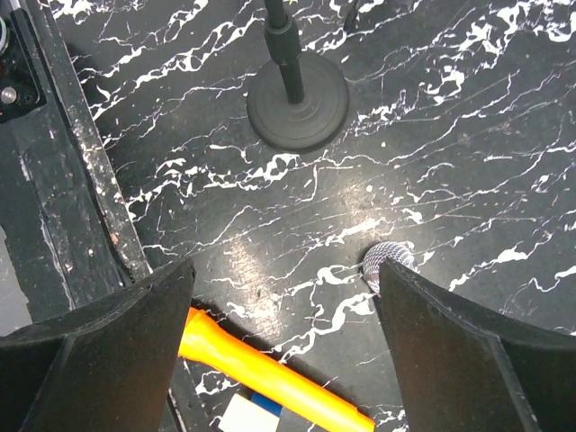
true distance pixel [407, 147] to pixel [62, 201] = 15.6 in
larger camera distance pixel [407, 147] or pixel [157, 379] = pixel [407, 147]
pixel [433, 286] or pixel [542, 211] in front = pixel [433, 286]
